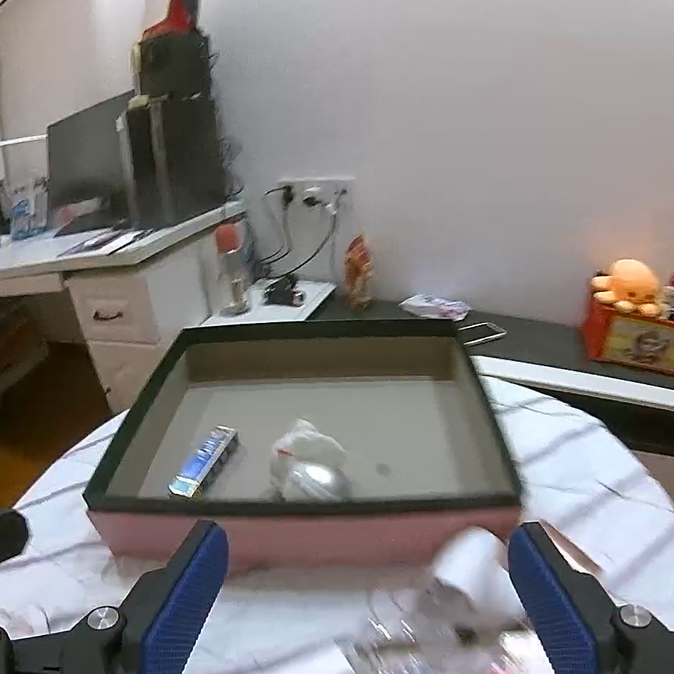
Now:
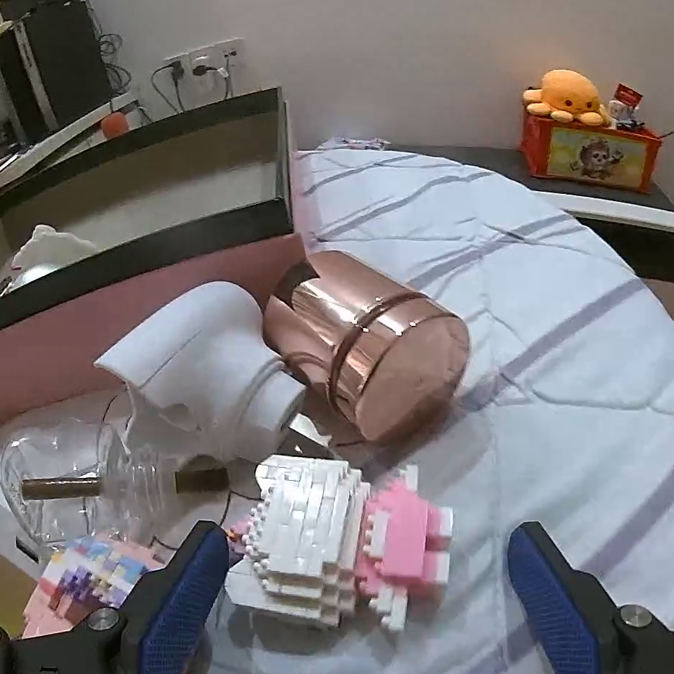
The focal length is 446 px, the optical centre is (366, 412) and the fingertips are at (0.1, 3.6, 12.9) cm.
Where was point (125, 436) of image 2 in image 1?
[410, 609]
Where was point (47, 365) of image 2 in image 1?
[319, 546]
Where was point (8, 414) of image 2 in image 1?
[259, 564]
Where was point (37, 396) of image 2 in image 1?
[296, 560]
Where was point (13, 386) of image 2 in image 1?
[279, 551]
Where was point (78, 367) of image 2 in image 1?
[349, 554]
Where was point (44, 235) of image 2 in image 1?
[313, 434]
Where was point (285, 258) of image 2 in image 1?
[514, 520]
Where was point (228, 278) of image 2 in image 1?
[483, 527]
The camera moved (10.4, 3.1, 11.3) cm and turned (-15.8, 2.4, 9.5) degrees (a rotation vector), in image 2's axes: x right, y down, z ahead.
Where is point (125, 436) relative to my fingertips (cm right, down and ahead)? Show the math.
Same point in image 1: (410, 609)
Lens distortion: too large to triangulate
Estimated depth ~ 13.4 cm
Right of the camera ~ -8.1 cm
Down from the camera ~ 0.8 cm
From the fingertips = (right, down, depth) - fingertips = (-8.1, 0.8, 13.4) - (0.1, 3.6, 12.9) = (-8.2, -2.8, 0.5) cm
If I closed now, would that point be between the fingertips? no
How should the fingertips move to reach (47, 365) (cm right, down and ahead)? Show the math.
Same point in image 1: (319, 546)
Lens distortion: too large to triangulate
Estimated depth ~ 14.7 cm
Right of the camera ~ -13.0 cm
Down from the camera ~ -1.9 cm
From the fingertips = (right, down, depth) - fingertips = (-13.0, -1.9, 14.7) - (0.1, 3.6, 12.9) = (-13.1, -5.5, 1.8) cm
If I closed now, would that point be between the fingertips? no
